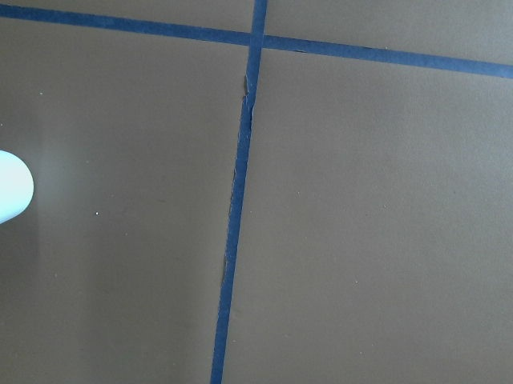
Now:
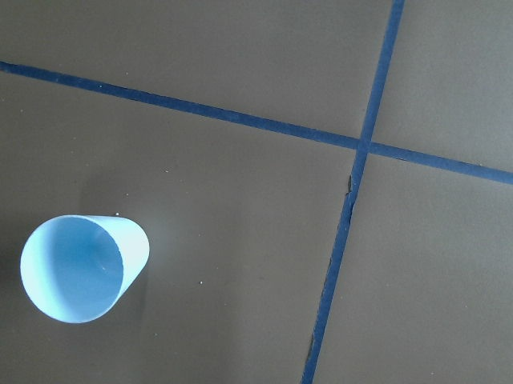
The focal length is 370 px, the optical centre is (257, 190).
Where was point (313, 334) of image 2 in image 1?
[225, 254]
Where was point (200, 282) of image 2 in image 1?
[96, 213]
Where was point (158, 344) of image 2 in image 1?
[60, 285]
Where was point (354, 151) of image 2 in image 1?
[247, 48]
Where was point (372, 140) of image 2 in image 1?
[265, 33]
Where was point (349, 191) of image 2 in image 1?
[246, 94]
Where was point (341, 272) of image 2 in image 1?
[247, 184]
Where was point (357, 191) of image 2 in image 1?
[254, 93]
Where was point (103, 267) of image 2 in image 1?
out of view
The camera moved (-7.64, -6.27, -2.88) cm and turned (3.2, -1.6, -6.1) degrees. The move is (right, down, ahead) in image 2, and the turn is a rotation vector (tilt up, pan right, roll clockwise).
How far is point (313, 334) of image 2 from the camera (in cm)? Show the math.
Same point in image 1: (225, 254)
Lens distortion: small
Corrected for the turn = (225, 254) rotated by (-3.2, 1.6, 6.1) degrees = (227, 272)
Shift in x = 227 − 313 = -86 px
Pixels from centre = 227 − 257 = -30 px
Depth = (focal length × move right − pixels from centre × move ahead) ÷ shift = (370 × (-7.64) − (-30) × (-2.88)) ÷ (-86) = (-2826.8 − 86.4) ÷ (-86) = -2913.2 ÷ (-86) = 33.9 cm
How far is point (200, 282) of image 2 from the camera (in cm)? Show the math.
Same point in image 1: (96, 213)
Lens distortion: small
Corrected for the turn = (96, 213) rotated by (-3.2, 1.6, 6.1) degrees = (105, 217)
Shift in x = 105 − 200 = -95 px
Pixels from centre = 105 − 257 = -152 px
Depth = (focal length × move right − pixels from centre × move ahead) ÷ shift = (370 × (-7.64) − (-152) × (-2.88)) ÷ (-95) = (-2826.8 − 437.76) ÷ (-95) = -3264.56 ÷ (-95) = 34.4 cm
